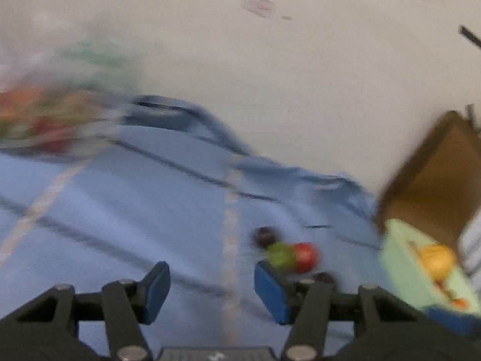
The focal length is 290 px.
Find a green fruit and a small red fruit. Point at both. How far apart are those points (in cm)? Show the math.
Green fruit: at (281, 253), depth ~ 22.8 cm
Small red fruit: at (306, 253), depth ~ 23.9 cm
Difference across the image ~ 2.6 cm
Depth difference = 23.9 - 22.8 = 1.1 cm
Total distance = sqrt(difference across the image**2 + depth difference**2) = sqrt(2.6**2 + 1.1**2) = 2.8 cm
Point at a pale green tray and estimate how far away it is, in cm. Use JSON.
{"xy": [415, 288], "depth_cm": 26.1}
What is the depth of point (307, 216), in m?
0.351
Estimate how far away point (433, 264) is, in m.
0.327
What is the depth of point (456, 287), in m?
0.315
